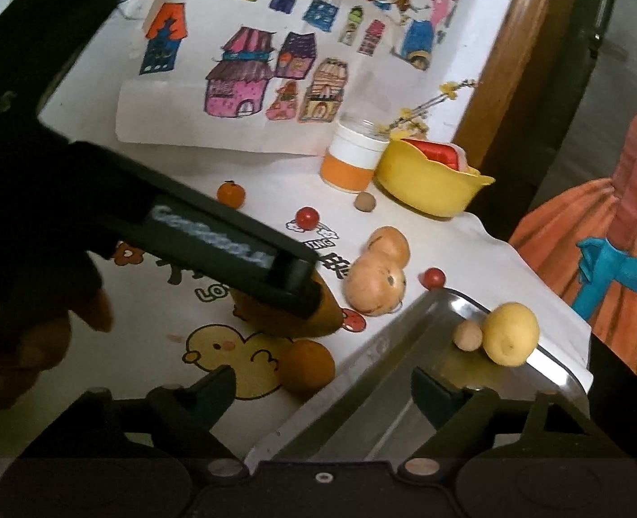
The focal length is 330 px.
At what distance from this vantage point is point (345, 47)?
0.40 metres

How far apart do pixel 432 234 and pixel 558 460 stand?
0.46 m

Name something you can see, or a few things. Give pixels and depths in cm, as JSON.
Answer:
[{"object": "shiny steel tray", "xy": [365, 362], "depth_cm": 21.2}]

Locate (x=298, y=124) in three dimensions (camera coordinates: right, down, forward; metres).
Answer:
(-0.027, -0.184, 0.436)

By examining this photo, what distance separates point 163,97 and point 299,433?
1.085ft

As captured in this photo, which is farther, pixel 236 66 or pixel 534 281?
pixel 534 281

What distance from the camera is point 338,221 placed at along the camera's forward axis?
0.41m

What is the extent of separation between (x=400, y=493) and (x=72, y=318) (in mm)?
204

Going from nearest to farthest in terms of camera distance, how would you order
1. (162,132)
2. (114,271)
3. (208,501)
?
(208,501)
(114,271)
(162,132)

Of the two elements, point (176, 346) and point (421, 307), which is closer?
point (176, 346)

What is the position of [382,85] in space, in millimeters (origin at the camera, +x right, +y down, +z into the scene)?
(104, -292, 503)

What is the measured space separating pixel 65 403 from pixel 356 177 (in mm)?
449

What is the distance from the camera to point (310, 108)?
431 mm

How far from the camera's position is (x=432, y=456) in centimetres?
5.5

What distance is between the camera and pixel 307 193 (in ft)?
1.46

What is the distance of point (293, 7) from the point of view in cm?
30.8

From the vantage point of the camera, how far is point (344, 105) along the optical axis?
477 millimetres

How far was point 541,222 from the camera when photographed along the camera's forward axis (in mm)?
709
